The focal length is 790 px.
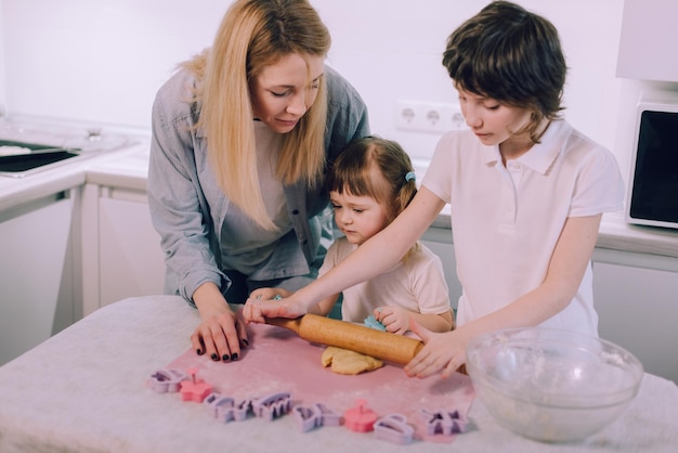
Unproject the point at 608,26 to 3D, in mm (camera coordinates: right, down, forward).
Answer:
(695, -516, 2051)

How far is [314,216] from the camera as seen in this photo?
1727mm

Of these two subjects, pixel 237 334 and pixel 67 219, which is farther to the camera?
pixel 67 219

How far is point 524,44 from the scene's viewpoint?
3.63ft

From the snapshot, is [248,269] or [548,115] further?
[248,269]

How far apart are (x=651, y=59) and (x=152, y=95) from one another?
153 cm

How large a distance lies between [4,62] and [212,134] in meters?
1.58

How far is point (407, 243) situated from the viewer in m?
1.37

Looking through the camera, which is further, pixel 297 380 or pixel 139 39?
pixel 139 39

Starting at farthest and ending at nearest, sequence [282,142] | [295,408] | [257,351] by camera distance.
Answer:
[282,142] → [257,351] → [295,408]

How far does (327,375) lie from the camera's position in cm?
117

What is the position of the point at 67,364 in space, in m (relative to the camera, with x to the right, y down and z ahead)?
(-0.40, 0.20, 1.16)

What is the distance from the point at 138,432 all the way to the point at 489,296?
65 centimetres

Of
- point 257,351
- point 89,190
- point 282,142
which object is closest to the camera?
point 257,351

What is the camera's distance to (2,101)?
8.86 ft

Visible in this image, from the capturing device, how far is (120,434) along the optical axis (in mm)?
984

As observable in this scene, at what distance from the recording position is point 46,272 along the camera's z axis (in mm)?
2176

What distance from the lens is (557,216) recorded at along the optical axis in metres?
1.24

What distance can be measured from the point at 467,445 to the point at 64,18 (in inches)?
84.2

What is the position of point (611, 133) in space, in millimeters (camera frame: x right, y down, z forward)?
(722, -246, 2105)

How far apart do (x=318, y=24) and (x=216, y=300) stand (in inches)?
20.4

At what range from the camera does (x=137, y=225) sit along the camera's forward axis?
221cm
